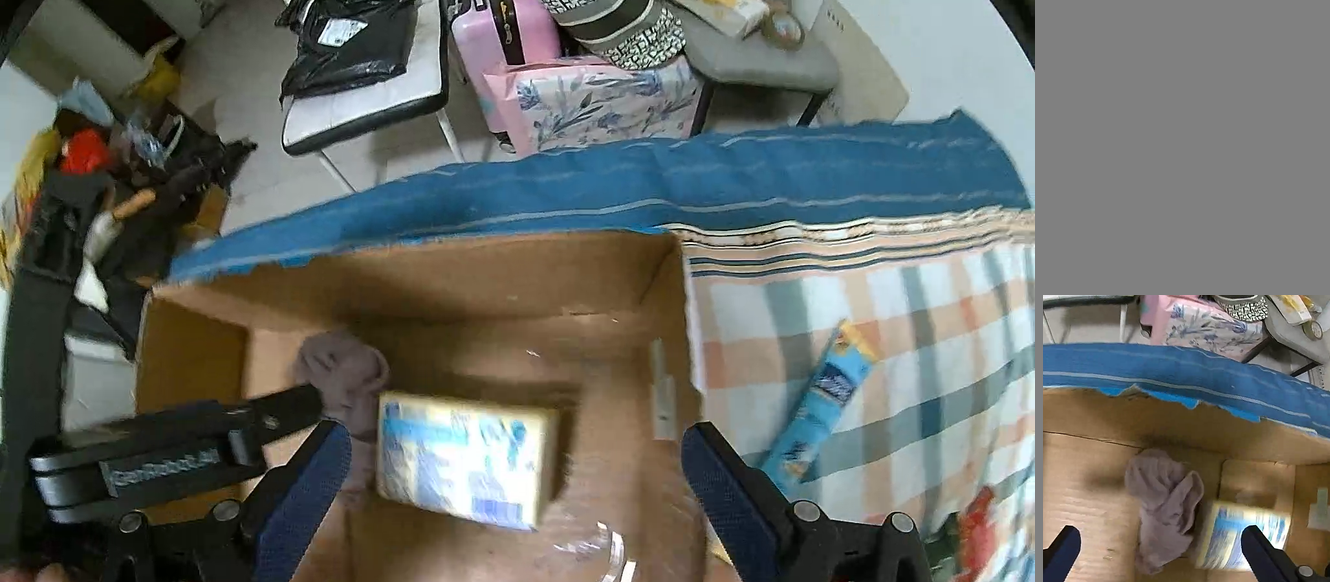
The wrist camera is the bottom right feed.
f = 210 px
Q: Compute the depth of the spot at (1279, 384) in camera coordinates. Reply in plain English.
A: The spot at (1279, 384) appears at a camera distance of 29.0 cm.
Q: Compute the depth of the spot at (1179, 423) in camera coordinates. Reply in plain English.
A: The spot at (1179, 423) appears at a camera distance of 14.0 cm.
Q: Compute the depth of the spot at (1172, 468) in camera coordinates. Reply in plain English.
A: The spot at (1172, 468) appears at a camera distance of 16.7 cm.
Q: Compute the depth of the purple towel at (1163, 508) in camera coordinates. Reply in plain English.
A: The purple towel at (1163, 508) appears at a camera distance of 16.2 cm.
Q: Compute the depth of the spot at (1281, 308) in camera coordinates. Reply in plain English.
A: The spot at (1281, 308) appears at a camera distance of 76.0 cm.
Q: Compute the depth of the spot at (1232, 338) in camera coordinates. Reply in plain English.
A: The spot at (1232, 338) appears at a camera distance of 91.4 cm.
